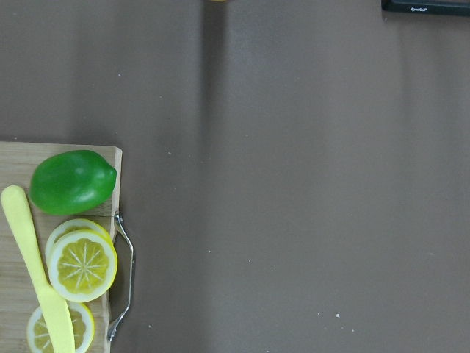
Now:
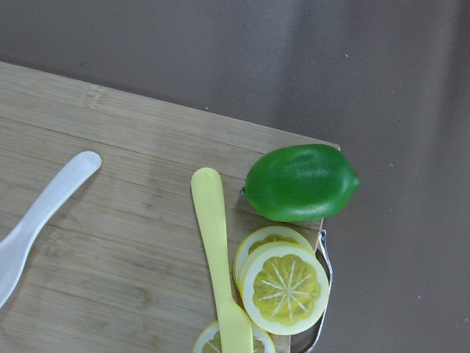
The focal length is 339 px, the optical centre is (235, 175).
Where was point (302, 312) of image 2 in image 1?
[98, 280]
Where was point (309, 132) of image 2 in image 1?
[100, 140]
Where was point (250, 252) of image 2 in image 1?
[54, 244]
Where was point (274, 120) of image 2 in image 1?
[70, 136]
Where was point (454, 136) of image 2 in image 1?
[214, 121]
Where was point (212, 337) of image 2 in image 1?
[39, 317]
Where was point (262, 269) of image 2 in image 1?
[62, 255]
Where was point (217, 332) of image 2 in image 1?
[41, 312]
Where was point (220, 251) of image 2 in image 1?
[31, 248]
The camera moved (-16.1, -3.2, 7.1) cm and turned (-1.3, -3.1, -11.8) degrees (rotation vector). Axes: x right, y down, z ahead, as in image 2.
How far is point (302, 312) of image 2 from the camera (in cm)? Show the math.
In image 1: (98, 280)
Lens distortion: small
With the camera's turn undone = (98, 280) rotated by (1.3, 3.1, 11.8) degrees = (102, 242)
Shift in x = 102 - 302 = -200 px
Pixels from centre = 102 - 235 = -133 px
Depth = (focal length * move right - pixels from centre * move ahead) / shift = (339 * (-16.1) - (-133) * 7.1) / (-200) = (-5457.9 - (-944.3)) / (-200) = -4513.6 / (-200) = 22.6 cm
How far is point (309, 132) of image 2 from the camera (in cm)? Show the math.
In image 1: (100, 140)
Lens distortion: small
With the camera's turn undone = (100, 140) rotated by (1.3, 3.1, 11.8) degrees = (131, 108)
Shift in x = 131 - 309 = -178 px
Pixels from centre = 131 - 235 = -104 px
Depth = (focal length * move right - pixels from centre * move ahead) / shift = (339 * (-16.1) - (-104) * 7.1) / (-178) = (-5457.9 - (-738.4)) / (-178) = -4719.5 / (-178) = 26.5 cm
